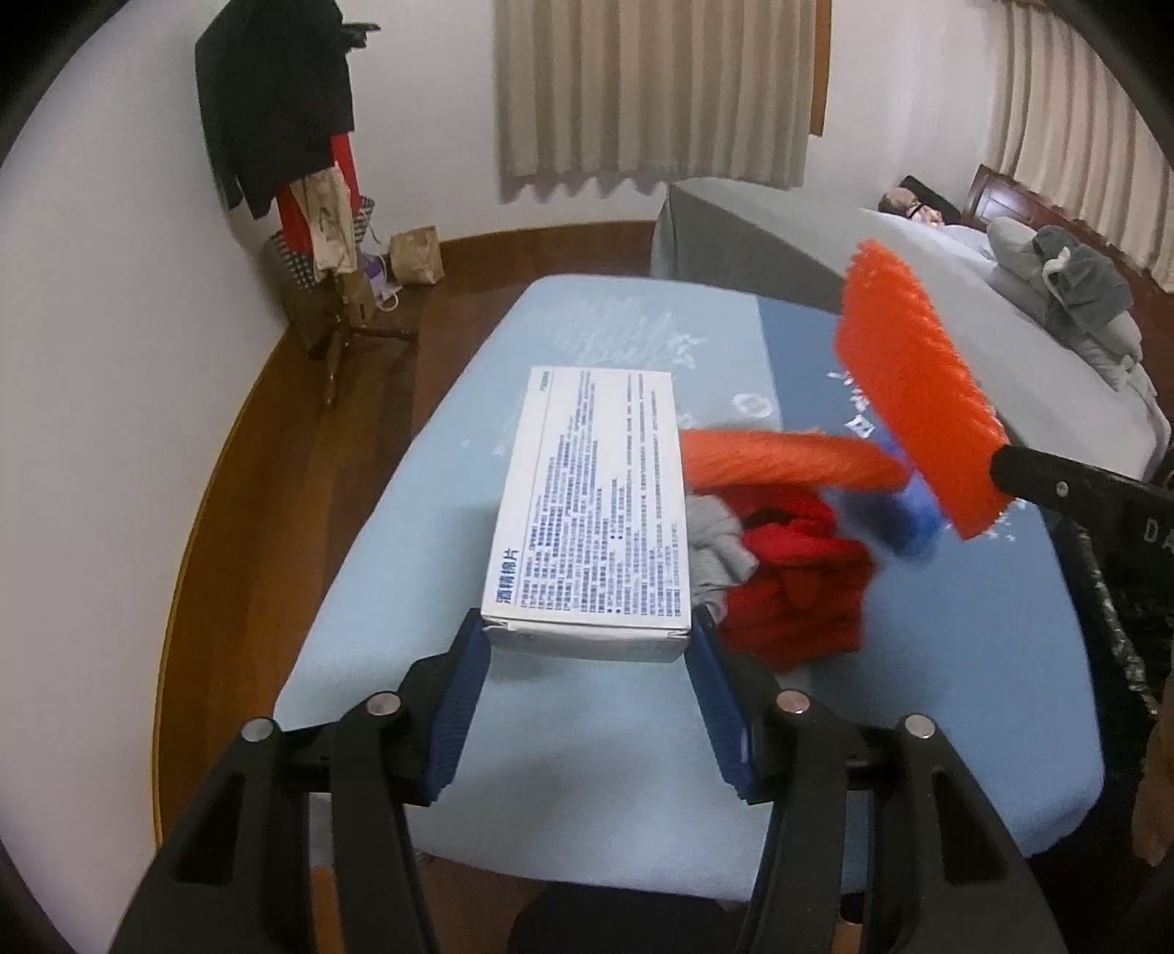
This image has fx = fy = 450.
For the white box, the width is 54mm.
